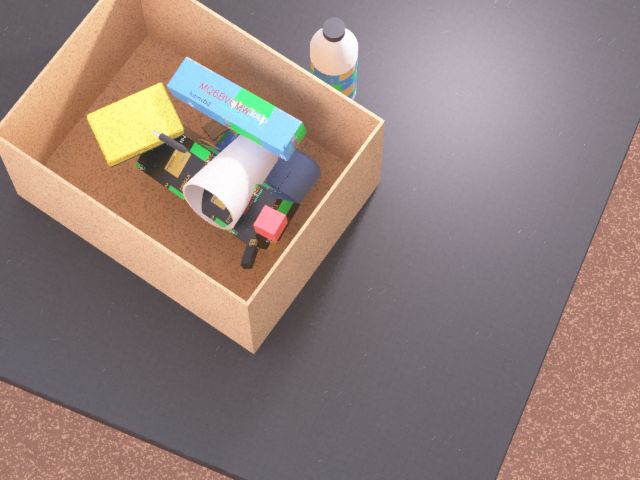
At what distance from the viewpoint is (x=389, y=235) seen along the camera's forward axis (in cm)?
255.2

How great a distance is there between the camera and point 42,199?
250.3 centimetres

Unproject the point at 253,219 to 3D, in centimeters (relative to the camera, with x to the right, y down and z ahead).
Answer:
(-8.6, -2.7, 241.9)

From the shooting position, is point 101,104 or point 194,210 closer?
point 194,210

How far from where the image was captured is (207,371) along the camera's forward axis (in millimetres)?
2490

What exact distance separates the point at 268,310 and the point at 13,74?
53.5 cm

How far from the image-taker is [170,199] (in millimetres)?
2567

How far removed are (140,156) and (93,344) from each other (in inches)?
10.24

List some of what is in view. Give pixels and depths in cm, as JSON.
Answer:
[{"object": "block", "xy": [214, 129], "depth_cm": 254.0}]

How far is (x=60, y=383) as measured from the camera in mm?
2486

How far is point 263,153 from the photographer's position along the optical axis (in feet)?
7.97

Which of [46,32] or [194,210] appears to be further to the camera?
[46,32]

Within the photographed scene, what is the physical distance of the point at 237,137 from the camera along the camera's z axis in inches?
96.58

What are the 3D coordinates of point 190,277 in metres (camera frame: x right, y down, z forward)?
(-0.163, 0.047, 2.349)

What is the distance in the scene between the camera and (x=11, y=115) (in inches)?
93.61

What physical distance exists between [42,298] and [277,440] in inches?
14.76

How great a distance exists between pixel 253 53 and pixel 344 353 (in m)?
0.42
